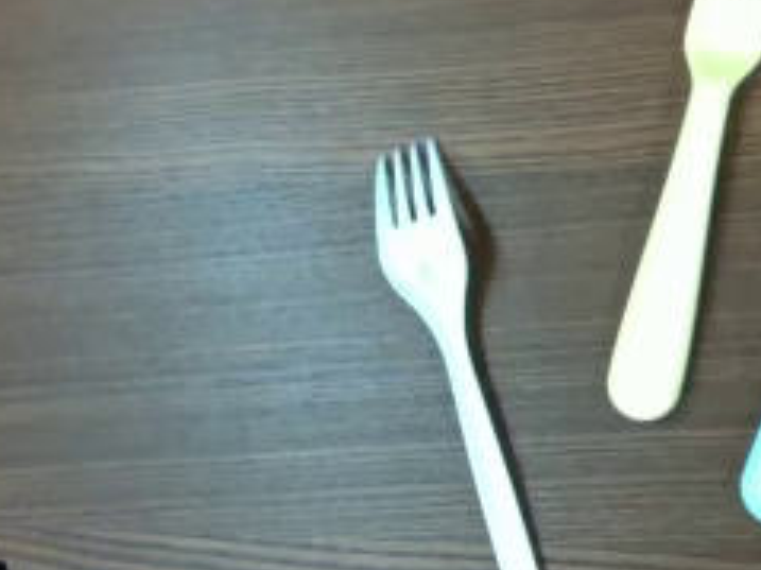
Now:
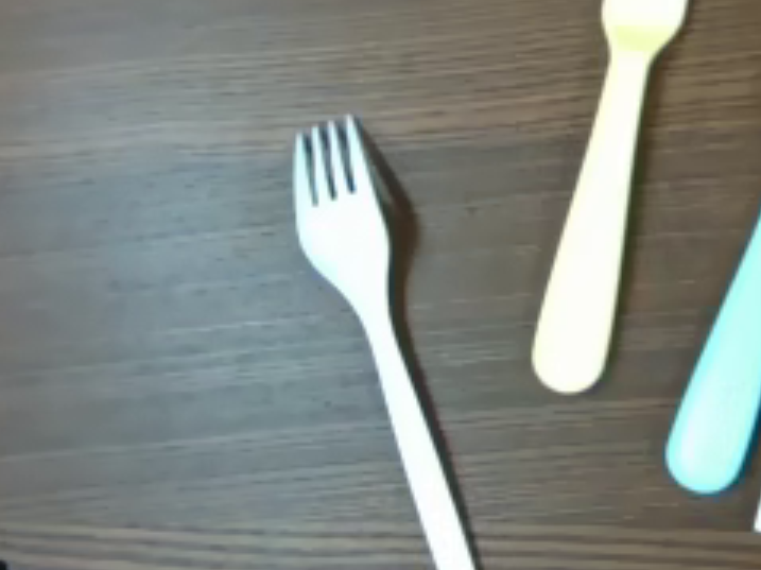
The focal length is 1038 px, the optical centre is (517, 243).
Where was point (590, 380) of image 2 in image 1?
[664, 409]
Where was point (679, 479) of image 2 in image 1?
[753, 511]
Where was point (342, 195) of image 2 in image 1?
[422, 218]
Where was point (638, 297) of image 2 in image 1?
[715, 327]
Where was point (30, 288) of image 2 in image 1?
[115, 299]
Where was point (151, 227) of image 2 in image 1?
[233, 243]
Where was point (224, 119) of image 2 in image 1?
[308, 139]
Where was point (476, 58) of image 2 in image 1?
[557, 84]
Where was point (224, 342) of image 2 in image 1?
[302, 358]
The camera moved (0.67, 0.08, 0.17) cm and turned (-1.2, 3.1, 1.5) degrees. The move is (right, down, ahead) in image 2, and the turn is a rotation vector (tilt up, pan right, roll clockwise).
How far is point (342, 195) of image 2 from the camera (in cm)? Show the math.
In image 1: (422, 218)
Lens distortion: small
Without the rotation = (422, 218) rotated by (1.2, -3.1, -1.5) degrees = (364, 199)
Shift in x = 364 − 342 = 22 px
Pixels from centre = 364 − 517 = -153 px
Depth = (focal length × move right − pixels from centre × move ahead) ÷ shift = (1038 × 0.67 − (-153) × 0.17) ÷ 22 = (695.46 − (-26.01)) ÷ 22 = 721.47 ÷ 22 = 32.8 cm
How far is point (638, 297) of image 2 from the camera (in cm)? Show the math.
In image 1: (715, 327)
Lens distortion: small
Without the rotation = (715, 327) rotated by (1.2, -3.1, -1.5) degrees = (659, 300)
Shift in x = 659 − 638 = 21 px
Pixels from centre = 659 − 517 = 142 px
Depth = (focal length × move right − pixels from centre × move ahead) ÷ shift = (1038 × 0.67 − 142 × 0.17) ÷ 21 = (695.46 − 24.14) ÷ 21 = 671.32 ÷ 21 = 32.0 cm
